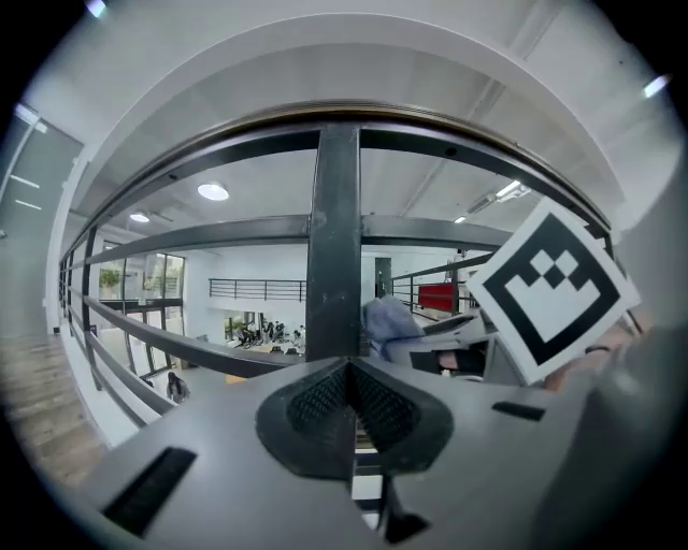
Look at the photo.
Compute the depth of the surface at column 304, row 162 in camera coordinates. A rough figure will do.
Approximately 3.6 m
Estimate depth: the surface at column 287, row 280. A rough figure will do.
Approximately 7.0 m
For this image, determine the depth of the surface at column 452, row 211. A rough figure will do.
Approximately 5.4 m
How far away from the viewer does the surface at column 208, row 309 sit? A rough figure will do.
Approximately 6.8 m
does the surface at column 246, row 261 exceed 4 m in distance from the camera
Yes
